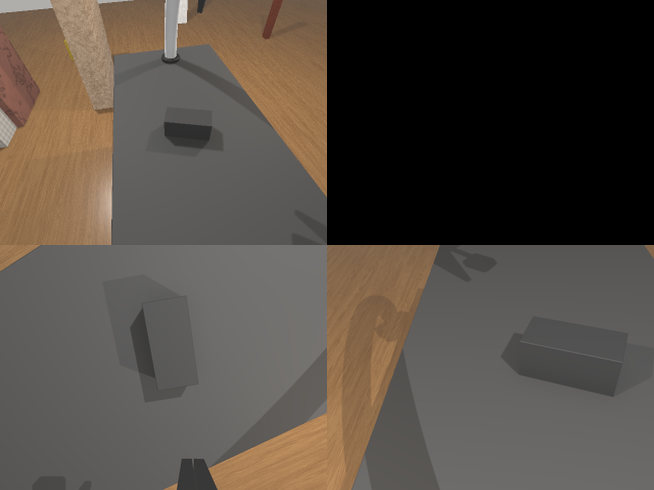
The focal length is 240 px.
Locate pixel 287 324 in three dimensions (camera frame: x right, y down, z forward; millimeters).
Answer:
(224, -78, 439)

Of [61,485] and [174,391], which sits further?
[61,485]

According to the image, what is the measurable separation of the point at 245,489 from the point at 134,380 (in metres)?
1.21

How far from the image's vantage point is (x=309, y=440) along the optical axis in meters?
1.27

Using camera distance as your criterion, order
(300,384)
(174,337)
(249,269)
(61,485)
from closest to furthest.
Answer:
(174,337) < (249,269) < (300,384) < (61,485)

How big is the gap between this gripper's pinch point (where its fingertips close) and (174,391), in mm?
366

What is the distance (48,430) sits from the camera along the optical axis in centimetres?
49.0

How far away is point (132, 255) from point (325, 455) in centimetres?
142.7

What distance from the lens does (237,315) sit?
1.426ft

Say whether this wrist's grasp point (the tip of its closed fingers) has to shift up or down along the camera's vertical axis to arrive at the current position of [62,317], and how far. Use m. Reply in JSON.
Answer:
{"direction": "up", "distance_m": 0.133}

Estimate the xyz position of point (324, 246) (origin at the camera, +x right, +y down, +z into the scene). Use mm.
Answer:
(270, -203, 408)

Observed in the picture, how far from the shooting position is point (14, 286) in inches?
16.65

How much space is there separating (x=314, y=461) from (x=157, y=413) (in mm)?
1235

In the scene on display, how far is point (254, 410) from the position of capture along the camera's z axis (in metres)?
0.48

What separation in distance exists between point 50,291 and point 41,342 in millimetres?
94

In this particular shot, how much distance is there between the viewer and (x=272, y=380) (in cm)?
46.4

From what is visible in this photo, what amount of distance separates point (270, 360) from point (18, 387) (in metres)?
0.48

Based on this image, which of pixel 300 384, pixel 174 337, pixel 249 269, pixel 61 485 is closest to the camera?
pixel 174 337

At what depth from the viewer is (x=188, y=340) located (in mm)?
380

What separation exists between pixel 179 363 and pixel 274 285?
0.719ft

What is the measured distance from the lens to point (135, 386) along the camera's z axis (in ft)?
1.53

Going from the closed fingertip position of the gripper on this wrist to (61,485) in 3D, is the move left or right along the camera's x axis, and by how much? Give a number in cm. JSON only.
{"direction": "left", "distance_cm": 23.2}

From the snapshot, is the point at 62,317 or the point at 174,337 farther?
the point at 62,317

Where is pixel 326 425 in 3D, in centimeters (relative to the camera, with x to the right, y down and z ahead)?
(84.0, 29.8, 125.0)

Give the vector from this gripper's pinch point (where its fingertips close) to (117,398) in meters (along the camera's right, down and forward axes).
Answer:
(-0.102, 0.019, 0.370)

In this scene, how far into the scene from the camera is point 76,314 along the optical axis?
1.425 ft
